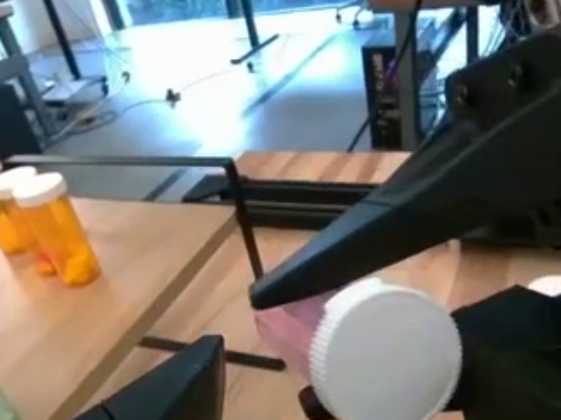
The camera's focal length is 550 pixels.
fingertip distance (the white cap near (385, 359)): 0.7 inches
